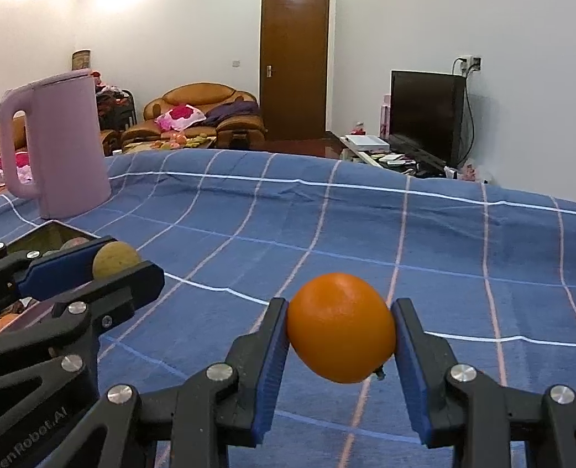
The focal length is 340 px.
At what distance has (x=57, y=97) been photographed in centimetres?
38.3

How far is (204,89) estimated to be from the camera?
375.1 centimetres

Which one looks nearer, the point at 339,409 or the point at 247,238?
the point at 339,409

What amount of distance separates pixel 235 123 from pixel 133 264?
3.354 metres

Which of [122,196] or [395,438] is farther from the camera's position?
[122,196]

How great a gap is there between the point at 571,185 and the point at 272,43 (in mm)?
3977

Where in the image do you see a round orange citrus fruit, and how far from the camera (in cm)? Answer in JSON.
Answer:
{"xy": [341, 326], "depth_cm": 10.1}

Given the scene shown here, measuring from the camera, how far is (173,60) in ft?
12.418

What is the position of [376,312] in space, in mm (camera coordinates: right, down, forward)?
(27, 25, 103)

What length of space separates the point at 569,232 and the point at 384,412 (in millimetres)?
279

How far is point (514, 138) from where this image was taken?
113.5 cm

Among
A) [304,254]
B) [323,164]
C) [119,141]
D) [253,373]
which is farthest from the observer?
[119,141]

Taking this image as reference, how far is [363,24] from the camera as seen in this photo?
2776 mm

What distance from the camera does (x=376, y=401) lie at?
180 mm

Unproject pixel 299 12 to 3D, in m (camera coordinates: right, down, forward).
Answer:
(0.052, -2.854, 3.733)

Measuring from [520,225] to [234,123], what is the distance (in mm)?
3272

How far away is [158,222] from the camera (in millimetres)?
418

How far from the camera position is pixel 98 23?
3.395m
